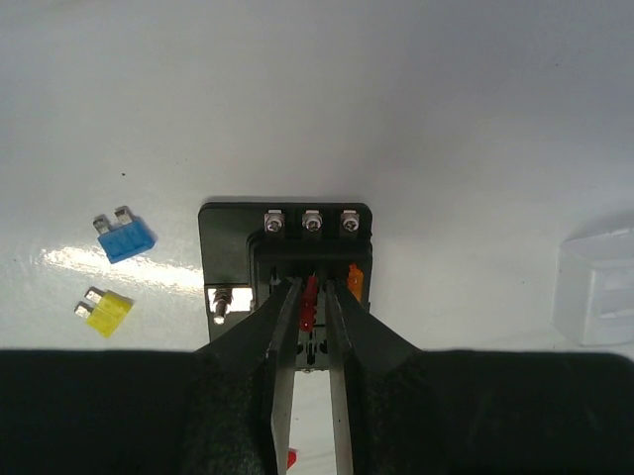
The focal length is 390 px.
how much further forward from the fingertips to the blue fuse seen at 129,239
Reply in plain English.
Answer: Around 1.8 centimeters forward.
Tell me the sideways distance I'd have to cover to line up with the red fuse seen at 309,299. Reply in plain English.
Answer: I'd say 0.2 centimeters to the right.
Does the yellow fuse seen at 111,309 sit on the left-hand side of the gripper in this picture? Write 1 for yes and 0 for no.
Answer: 1
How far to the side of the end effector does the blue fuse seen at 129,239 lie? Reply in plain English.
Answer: That's 7.1 centimeters to the left.
